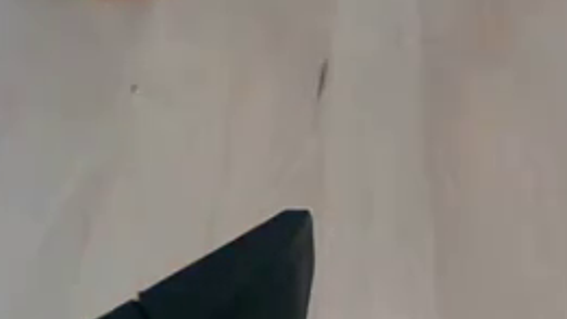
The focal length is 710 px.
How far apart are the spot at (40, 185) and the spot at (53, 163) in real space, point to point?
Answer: Somewhere around 12 millimetres.
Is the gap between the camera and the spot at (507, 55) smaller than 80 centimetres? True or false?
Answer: true
